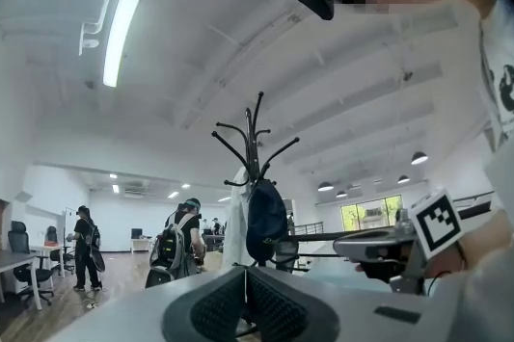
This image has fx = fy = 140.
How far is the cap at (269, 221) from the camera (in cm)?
46.4
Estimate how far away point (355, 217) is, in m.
5.584
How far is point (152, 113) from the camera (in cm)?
254.6
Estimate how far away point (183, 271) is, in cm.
123.9
